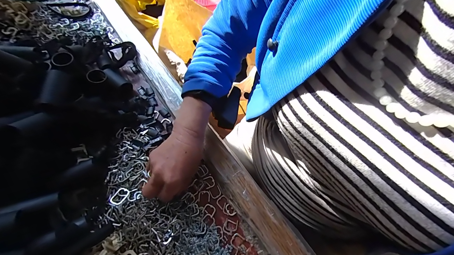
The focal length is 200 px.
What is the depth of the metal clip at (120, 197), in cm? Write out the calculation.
Edge pixels: (126, 188), (113, 204)
Actual size ~ 3.2 cm
Size in the image = sqrt((126 - 113)**2 + (204 - 188)**2) = 21 px
Depth = focal length * actual size / size in the image = 200 * 3.2 / 21 = 30.5 cm
